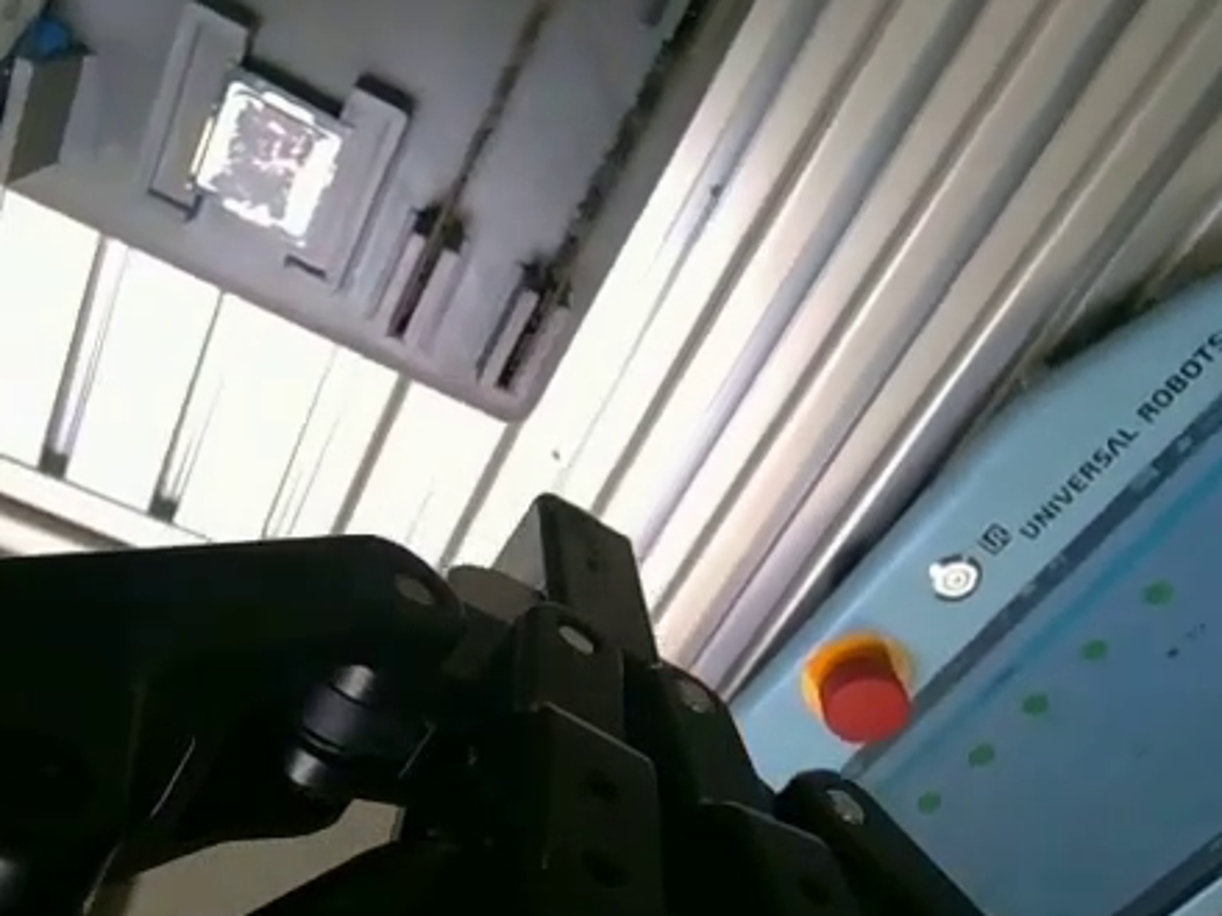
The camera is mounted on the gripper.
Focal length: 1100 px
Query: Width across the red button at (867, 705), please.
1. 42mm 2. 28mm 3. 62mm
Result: 2.
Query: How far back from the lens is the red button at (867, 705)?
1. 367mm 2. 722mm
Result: 1.
